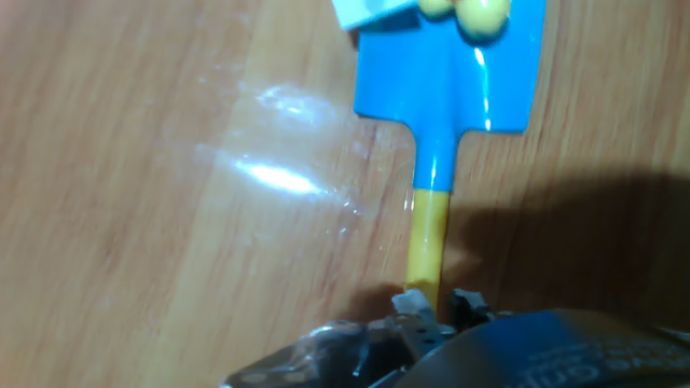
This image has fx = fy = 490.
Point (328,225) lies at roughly 0.286m from the camera.
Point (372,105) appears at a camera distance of 0.271m.
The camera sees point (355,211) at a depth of 0.286m.
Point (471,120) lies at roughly 0.271m from the camera.
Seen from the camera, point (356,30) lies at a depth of 0.282m.
